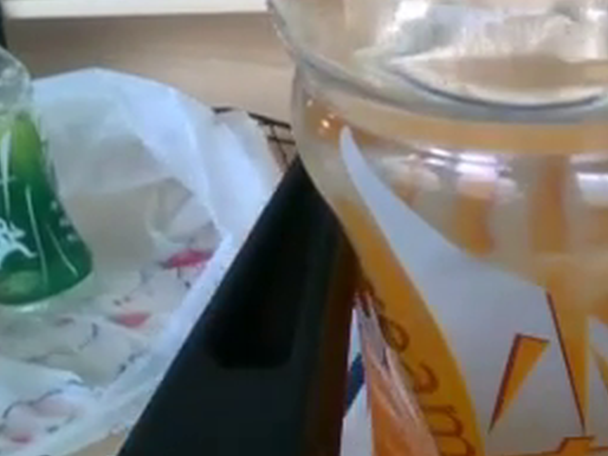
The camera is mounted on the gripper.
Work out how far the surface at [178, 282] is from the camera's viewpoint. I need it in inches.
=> Depth: 23.6 inches.
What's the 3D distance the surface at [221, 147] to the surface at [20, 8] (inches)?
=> Approximately 14.0 inches.
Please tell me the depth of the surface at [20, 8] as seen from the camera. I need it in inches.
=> It's 31.8 inches away.
